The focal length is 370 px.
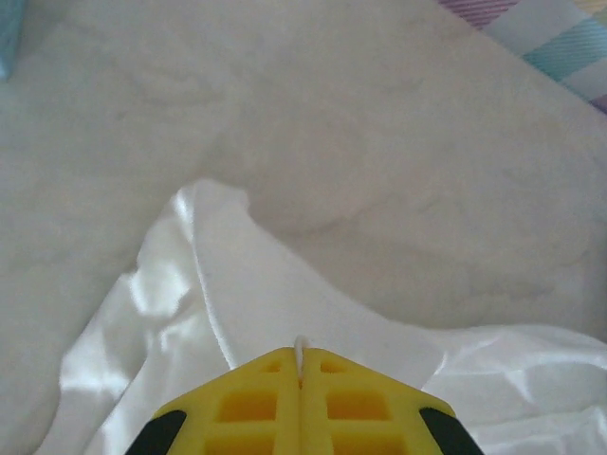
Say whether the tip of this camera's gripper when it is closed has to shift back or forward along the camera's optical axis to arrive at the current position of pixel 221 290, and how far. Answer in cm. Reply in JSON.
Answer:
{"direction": "forward", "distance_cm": 19.7}

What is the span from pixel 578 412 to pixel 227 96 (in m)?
0.551

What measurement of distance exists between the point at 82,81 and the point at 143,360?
21.1 cm

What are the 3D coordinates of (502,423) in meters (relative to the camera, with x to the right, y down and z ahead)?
(0.224, 0.214, 0.404)

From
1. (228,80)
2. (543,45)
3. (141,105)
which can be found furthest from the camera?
(543,45)

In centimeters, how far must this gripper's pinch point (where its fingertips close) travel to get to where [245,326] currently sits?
20.9

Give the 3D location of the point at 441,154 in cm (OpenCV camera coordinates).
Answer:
(16.4, -8.5, 42.4)

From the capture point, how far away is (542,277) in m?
0.473

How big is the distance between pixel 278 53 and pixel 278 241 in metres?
0.178

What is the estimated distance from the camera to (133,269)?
0.892ft

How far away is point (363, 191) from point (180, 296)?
0.654ft

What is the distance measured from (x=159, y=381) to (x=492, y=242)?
1.267ft

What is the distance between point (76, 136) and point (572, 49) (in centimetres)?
62.0

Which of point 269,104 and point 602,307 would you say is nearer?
point 269,104

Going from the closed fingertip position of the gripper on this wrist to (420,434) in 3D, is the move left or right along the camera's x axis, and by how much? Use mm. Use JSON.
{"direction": "right", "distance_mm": 18}

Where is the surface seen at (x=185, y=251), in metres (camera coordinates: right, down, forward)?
(-0.085, 0.017, 0.281)

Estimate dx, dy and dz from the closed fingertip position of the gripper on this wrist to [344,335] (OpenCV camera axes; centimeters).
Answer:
(4.1, 6.1, 24.3)

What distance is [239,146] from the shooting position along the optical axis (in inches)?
12.62

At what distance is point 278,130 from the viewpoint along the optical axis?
0.339 m

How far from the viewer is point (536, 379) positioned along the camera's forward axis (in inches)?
17.13

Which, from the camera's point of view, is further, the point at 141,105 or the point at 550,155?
the point at 550,155

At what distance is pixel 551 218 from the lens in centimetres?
49.8

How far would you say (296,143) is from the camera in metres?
0.345

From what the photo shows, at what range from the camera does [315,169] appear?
350 millimetres

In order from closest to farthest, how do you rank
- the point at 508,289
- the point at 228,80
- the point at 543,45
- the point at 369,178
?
the point at 228,80 < the point at 369,178 < the point at 508,289 < the point at 543,45

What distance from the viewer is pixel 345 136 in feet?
1.213

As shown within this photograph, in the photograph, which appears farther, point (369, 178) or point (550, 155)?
point (550, 155)
